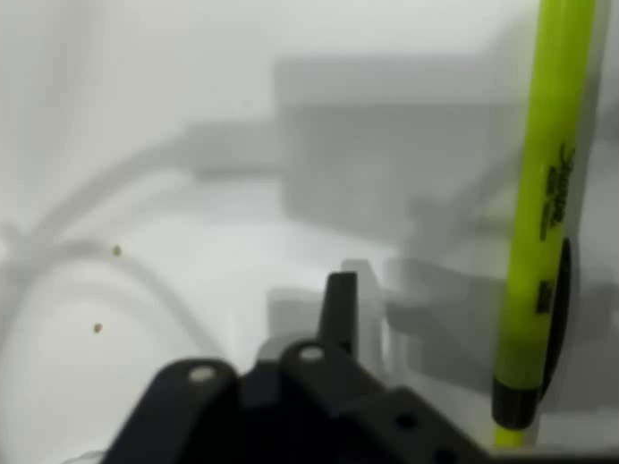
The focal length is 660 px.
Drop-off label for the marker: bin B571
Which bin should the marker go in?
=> The marker should go in bin B571.
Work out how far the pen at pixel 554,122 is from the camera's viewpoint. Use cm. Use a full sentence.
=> The pen at pixel 554,122 lies at roughly 14.1 centimeters from the camera.
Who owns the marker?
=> The photo can't tell me that.
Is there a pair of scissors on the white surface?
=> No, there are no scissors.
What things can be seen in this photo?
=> A yellow-green marker, two tiny brown specks, and part of a black gripper over a white surface with grey shadows.
